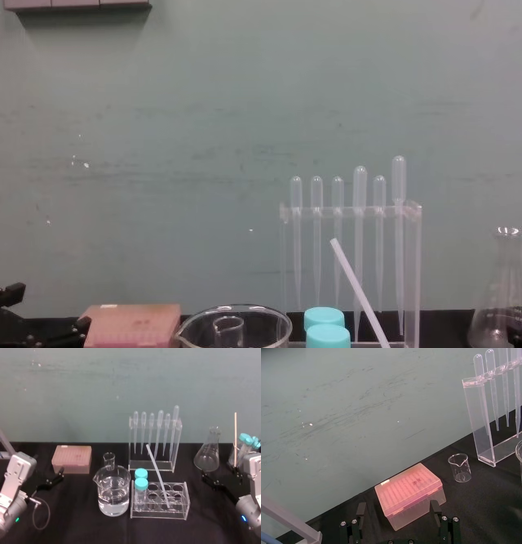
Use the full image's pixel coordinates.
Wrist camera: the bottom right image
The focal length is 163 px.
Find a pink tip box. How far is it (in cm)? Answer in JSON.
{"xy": [409, 492], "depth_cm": 29.6}
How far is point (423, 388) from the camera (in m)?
0.659
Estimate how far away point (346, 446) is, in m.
0.634
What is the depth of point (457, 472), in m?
0.330
